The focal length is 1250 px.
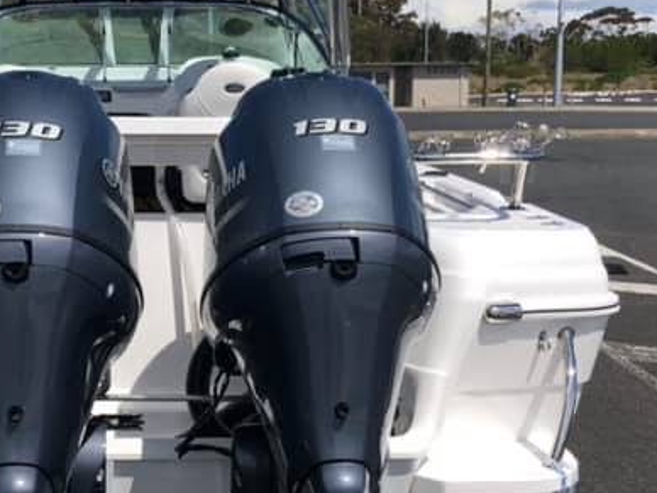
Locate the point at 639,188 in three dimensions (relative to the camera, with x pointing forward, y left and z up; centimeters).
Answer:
(2083, -488, 91)

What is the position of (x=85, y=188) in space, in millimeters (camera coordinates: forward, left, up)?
(2736, 539, 129)

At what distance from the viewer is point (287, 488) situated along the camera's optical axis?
2588mm

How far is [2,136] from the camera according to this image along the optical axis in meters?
2.75

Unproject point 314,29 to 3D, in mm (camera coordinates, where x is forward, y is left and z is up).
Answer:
(5606, 70, 963)

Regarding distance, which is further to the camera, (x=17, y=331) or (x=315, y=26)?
(x=315, y=26)

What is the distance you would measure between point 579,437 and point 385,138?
438 centimetres

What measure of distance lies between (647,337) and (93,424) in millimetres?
7212

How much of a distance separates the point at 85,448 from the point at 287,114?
894 mm

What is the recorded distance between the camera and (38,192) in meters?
2.65

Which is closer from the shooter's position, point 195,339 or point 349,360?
point 349,360

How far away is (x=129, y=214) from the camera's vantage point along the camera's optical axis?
2.94m

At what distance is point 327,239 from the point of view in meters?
2.66

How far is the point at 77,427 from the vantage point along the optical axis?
2540mm

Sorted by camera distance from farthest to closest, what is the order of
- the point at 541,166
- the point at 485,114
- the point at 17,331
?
the point at 485,114
the point at 541,166
the point at 17,331

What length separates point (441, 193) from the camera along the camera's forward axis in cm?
421

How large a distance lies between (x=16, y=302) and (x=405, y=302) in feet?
2.69

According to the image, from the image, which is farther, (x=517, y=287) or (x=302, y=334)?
(x=517, y=287)

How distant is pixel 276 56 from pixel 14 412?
327 centimetres

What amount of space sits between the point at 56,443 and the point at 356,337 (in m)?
0.65

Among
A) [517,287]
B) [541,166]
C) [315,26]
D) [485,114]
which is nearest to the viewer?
[517,287]

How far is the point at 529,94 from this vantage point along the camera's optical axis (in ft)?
246

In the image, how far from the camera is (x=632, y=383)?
8138mm
